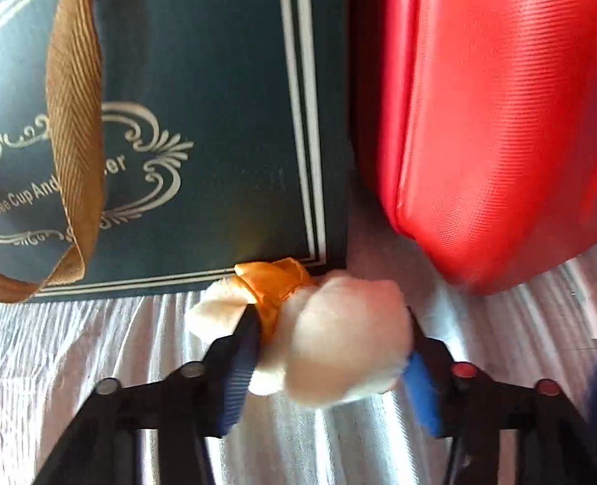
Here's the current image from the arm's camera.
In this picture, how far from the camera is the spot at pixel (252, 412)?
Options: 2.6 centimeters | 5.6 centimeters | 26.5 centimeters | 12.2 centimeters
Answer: 12.2 centimeters
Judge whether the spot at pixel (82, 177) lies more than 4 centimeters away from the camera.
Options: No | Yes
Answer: Yes
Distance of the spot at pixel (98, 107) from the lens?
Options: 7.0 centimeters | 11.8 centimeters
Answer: 7.0 centimeters
